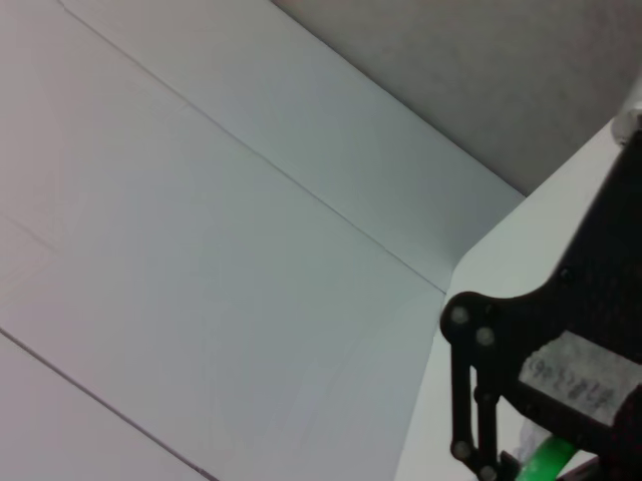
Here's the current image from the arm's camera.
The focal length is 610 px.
The spot at pixel (416, 191) vs the spot at pixel (57, 129), which is nearer the lens?
The spot at pixel (57, 129)
How far is the spot at pixel (508, 70) from the spot at pixel (511, 165)? [millimetres]
Approximately 145 millimetres
Which sits further from the lens, the spot at pixel (419, 314) or the spot at pixel (206, 380)?
The spot at pixel (419, 314)
Estimate the distance between the camera and the spot at pixel (255, 324). [millimetres]
Approximately 561 millimetres
Between the spot at pixel (206, 380) and the spot at pixel (419, 314), how far is it? [millimetres]
Approximately 264 millimetres
distance from camera to the spot at pixel (508, 70)? [millimetres]
Approximately 745 millimetres
distance camera the spot at pixel (511, 165)
[millimetres]
Approximately 840 millimetres
